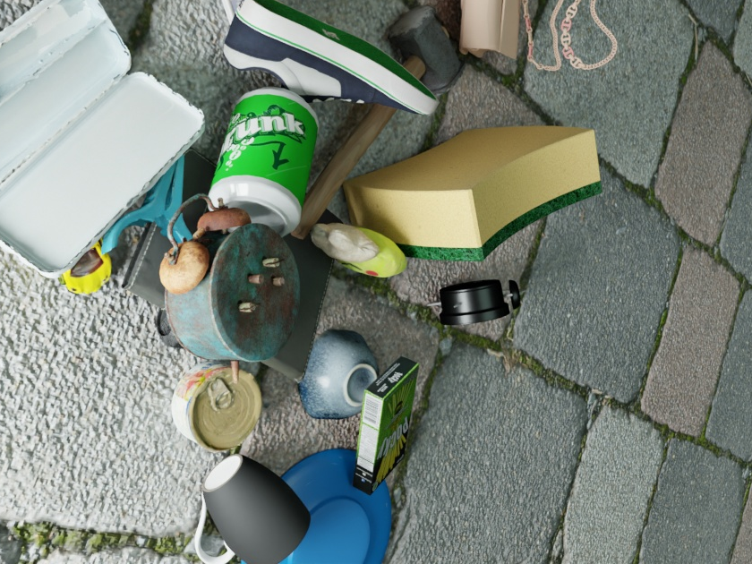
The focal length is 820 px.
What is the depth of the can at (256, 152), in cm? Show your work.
Endpoints: (291, 91), (252, 221)
Physical size ≈ 13.2 cm
Size in pixels = √((291 − 252)² + (221 − 91)²) = 136 px
Distance from the camera = focal length × physical size ÷ size in pixels = 820 × 13.2 ÷ 136 = 79.6 cm
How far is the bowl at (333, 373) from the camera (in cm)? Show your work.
Endpoints: (338, 328), (338, 419)
Physical size ≈ 10.4 cm
Size in pixels = 419 − 328 = 91 px
Distance from the camera = focal length × physical size ÷ size in pixels = 820 × 10.4 ÷ 91 = 93.7 cm
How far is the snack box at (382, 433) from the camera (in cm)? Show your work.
Endpoints: (394, 363), (374, 490)
Physical size ≈ 15.1 cm
Size in pixels = √((394 − 374)² + (490 − 363)²) = 129 px
Distance from the camera = focal length × physical size ÷ size in pixels = 820 × 15.1 ÷ 129 = 96.0 cm
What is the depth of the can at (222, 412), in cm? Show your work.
Endpoints: (170, 407), (262, 407)
Physical size ≈ 9.3 cm
Size in pixels = 262 − 170 = 92 px
Distance from the camera = focal length × physical size ÷ size in pixels = 820 × 9.3 ÷ 92 = 82.9 cm
